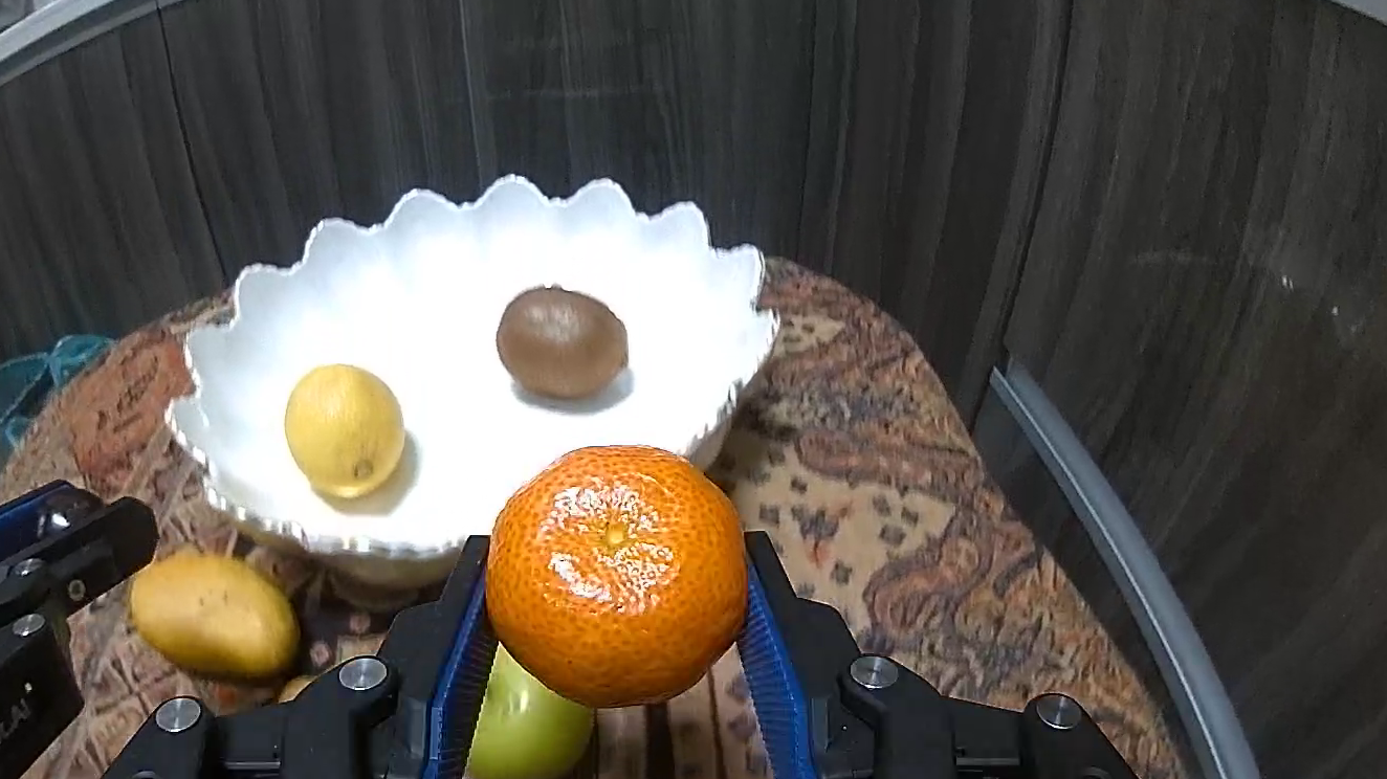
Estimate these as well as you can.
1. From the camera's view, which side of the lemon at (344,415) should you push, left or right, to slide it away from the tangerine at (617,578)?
right
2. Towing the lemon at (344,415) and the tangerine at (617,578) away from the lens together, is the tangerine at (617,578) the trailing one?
yes
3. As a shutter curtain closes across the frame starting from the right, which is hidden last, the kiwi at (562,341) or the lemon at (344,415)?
the lemon
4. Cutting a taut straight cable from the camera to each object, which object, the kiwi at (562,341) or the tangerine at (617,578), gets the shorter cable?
the tangerine
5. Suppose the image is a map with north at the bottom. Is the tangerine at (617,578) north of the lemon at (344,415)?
yes
